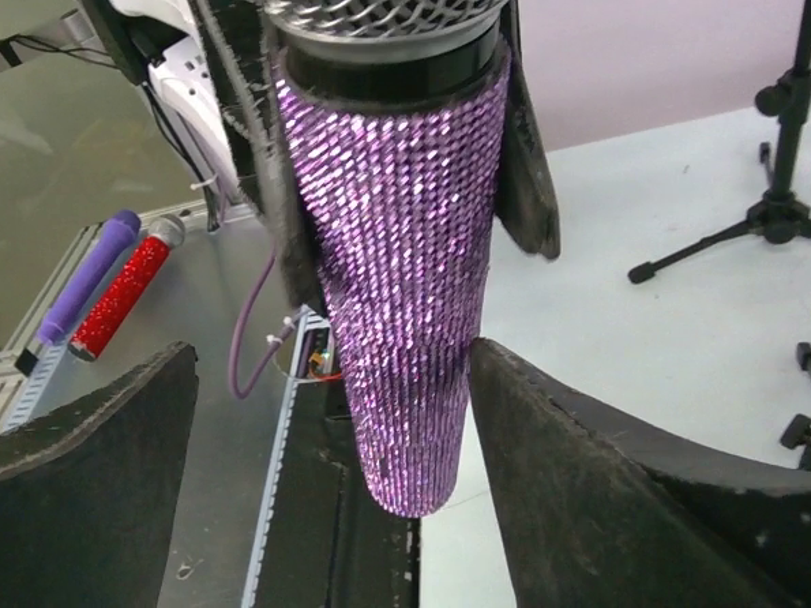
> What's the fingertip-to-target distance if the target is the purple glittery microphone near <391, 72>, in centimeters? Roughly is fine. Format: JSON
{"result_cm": 8}
